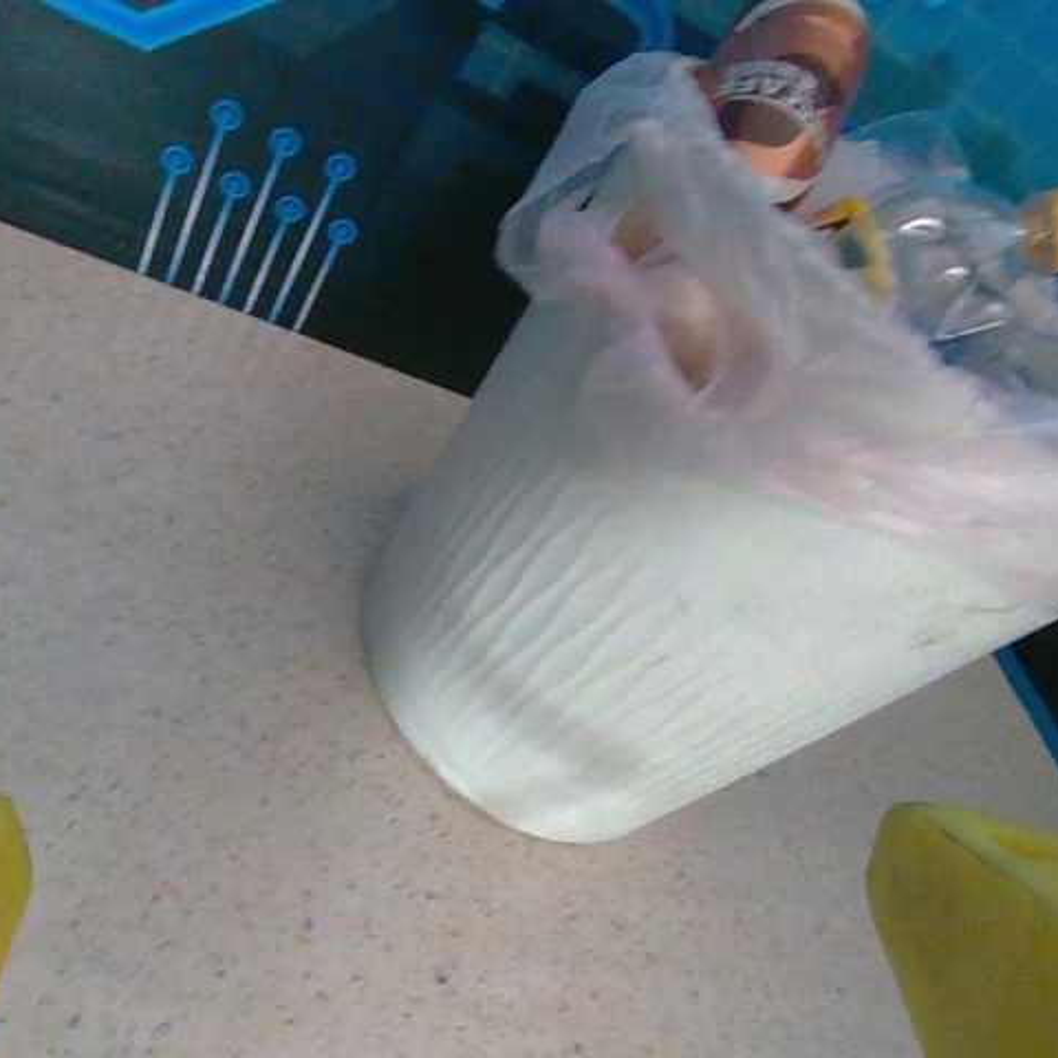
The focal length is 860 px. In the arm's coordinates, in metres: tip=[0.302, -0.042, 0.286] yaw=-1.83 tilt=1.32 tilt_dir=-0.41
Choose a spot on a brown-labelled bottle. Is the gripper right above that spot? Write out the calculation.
Brown-labelled bottle: pixel (783, 78)
Where the gripper would land: below the picture
Error right in the picture ≈ 0.110 m
Error up in the picture ≈ 0.292 m
Picture right, in the arm's axes = (cos(yaw), sin(yaw)) = (cos(-1.83), sin(-1.83)) = (-0.256, -0.967)
Picture up, in the arm's axes = (-sin(yaw), cos(yaw)) = (0.967, -0.256)
Move = error right * picture right + error up * picture up = 0.110 * (-0.256, -0.967) + 0.292 * (0.967, -0.256) = (0.254, -0.181) m
Goal = tip + move = (0.302, -0.042) + (0.254, -0.181) = (0.556, -0.223) m
Distance to move = sqrt(0.254^2 + (-0.181)^2) = 0.312 m
Lined up (within 0.02 m)? 0.312 >= 0.02, so no
